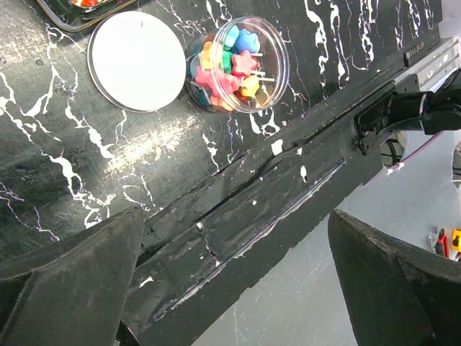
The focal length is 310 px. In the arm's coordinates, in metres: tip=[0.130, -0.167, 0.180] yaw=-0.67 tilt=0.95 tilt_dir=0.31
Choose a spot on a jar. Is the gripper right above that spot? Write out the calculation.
Jar: at (237, 60)
Spot straight below the gripper: (122, 175)
Gap right in the picture ≈ 0.091 m
Gap up in the picture ≈ 0.103 m
Picture right, in the arm's axes = (cos(yaw), sin(yaw)) = (cos(-0.67), sin(-0.67)) = (0.784, -0.621)
Picture up, in the arm's axes = (-sin(yaw), cos(yaw)) = (0.621, 0.784)
Move = gap right × picture right + gap up × picture up = 0.091 × (0.784, -0.621) + 0.103 × (0.621, 0.784) = (0.135, 0.024) m
Target = tip + move = (0.130, -0.167) + (0.135, 0.024) = (0.265, -0.143) m
Distance to move = √(0.135² + 0.024²) = 0.137 m
Lined up (within 0.02 m)? 0.137 ≥ 0.02, so no
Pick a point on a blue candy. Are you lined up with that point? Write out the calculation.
Blue candy: at (248, 41)
Spot straight below the gripper: (122, 175)
Gap right in the picture ≈ 0.102 m
Gap up in the picture ≈ 0.122 m
Picture right, in the arm's axes = (cos(yaw), sin(yaw)) = (cos(-0.67), sin(-0.67)) = (0.784, -0.621)
Picture up, in the arm's axes = (-sin(yaw), cos(yaw)) = (0.621, 0.784)
Move = gap right × picture right + gap up × picture up = 0.102 × (0.784, -0.621) + 0.122 × (0.621, 0.784) = (0.156, 0.032) m
Target = tip + move = (0.130, -0.167) + (0.156, 0.032) = (0.286, -0.135) m
Distance to move = √(0.156² + 0.032²) = 0.159 m
Lined up (within 0.02 m)? 0.159 ≥ 0.02, so no
